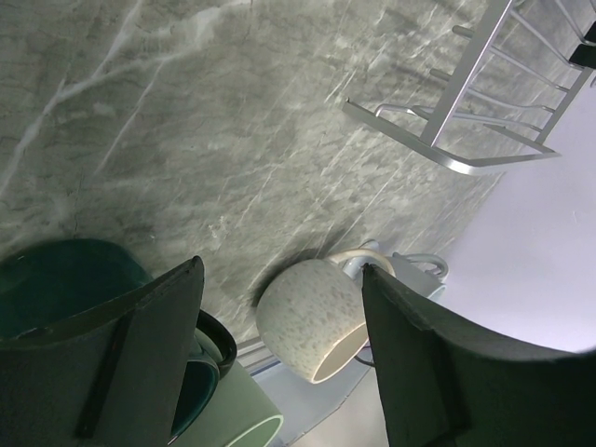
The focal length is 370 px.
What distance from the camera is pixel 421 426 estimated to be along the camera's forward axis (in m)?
0.080

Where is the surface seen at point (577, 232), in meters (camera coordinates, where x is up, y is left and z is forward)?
(-0.012, -0.539, 0.691)

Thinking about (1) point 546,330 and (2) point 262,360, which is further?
(1) point 546,330

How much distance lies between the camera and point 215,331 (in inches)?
8.73

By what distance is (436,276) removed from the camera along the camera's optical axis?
1.307 feet

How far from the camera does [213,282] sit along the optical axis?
0.910ft

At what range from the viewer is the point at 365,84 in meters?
0.254

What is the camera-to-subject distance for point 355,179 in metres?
0.325

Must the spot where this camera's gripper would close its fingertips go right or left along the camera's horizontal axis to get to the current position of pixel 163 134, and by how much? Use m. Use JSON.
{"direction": "left", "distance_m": 0.059}

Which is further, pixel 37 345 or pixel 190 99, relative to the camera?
pixel 190 99

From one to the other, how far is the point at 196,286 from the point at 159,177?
0.249ft

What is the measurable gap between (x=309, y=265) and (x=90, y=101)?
0.702 ft

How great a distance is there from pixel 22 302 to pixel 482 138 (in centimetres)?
52.1

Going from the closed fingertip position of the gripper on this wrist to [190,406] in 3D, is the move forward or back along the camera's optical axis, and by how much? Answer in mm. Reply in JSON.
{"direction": "forward", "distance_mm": 36}

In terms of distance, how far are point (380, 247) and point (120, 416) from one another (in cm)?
42.2

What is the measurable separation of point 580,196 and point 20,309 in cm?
85.3

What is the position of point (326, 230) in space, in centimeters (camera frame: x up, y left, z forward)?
(-0.4, -2.8, 34.8)

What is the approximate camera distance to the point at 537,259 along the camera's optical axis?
28.97 inches

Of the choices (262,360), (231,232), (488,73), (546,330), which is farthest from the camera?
(546,330)

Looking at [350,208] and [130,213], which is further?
[350,208]

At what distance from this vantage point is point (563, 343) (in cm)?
71.5

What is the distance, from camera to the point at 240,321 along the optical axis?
34.4 centimetres

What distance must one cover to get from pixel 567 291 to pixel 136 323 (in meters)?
0.848

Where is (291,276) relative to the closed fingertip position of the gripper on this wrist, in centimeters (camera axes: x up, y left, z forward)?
(-2.5, -0.1, 16.2)

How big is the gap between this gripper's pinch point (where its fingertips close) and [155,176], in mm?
88

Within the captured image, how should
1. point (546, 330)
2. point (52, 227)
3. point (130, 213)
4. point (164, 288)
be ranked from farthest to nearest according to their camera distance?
point (546, 330), point (130, 213), point (52, 227), point (164, 288)

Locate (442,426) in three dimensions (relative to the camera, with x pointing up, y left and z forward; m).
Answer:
(-0.039, -0.028, 0.070)
